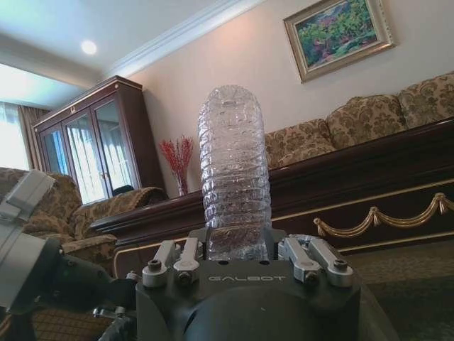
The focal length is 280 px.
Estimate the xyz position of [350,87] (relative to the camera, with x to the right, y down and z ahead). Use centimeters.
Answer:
(114.3, -77.0, 250.0)

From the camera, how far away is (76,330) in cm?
111.1

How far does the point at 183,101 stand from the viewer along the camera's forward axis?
3.225m

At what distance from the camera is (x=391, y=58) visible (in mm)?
2360

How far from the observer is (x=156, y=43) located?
3.335 m

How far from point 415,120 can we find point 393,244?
189.3 centimetres

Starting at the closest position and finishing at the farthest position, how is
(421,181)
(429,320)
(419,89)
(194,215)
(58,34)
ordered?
(421,181), (194,215), (429,320), (419,89), (58,34)

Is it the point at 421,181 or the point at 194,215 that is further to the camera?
the point at 194,215

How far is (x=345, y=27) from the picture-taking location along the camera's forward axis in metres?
2.493

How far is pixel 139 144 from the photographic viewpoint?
3.130 metres

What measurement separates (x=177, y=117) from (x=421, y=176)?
2.972 m

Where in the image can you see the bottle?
(236, 174)

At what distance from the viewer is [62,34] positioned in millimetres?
2877

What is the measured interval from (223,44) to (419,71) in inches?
73.38

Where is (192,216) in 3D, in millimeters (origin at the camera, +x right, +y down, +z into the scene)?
(-80, 112, 713)

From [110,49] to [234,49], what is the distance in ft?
4.989

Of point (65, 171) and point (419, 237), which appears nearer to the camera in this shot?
point (419, 237)

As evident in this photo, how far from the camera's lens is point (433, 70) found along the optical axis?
2.237 m
